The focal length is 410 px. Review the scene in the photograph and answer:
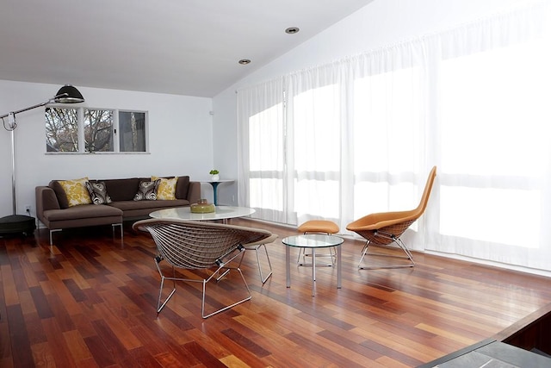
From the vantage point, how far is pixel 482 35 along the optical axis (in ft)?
12.9

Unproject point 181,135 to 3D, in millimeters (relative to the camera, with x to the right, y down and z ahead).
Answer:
(-1973, -1009, 8477)

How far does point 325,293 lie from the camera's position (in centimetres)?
327

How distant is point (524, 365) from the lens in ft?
5.47

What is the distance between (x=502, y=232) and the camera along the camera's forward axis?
385cm

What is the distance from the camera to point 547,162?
352cm

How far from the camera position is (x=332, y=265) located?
4.15 meters

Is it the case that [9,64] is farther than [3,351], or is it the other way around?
[9,64]

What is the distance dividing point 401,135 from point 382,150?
317mm

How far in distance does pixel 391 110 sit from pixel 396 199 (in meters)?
1.06

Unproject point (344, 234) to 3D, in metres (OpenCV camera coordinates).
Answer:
(0.96, 0.70, 5.62)

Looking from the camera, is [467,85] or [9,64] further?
[9,64]

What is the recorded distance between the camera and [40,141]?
6938 millimetres

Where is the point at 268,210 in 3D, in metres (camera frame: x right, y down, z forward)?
(-0.13, 0.47, 7.08)

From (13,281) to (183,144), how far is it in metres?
5.12

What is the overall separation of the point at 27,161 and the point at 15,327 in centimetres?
505

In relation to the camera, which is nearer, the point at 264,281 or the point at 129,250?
the point at 264,281

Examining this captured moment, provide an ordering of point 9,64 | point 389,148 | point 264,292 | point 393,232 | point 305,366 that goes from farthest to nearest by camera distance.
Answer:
point 9,64 → point 389,148 → point 393,232 → point 264,292 → point 305,366

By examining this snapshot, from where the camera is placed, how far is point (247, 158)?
7.58 m

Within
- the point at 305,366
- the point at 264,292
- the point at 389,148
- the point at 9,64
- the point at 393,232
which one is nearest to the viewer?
the point at 305,366

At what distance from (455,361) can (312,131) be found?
456cm

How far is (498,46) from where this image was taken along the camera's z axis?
3.81 m

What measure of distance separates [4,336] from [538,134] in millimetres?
4345
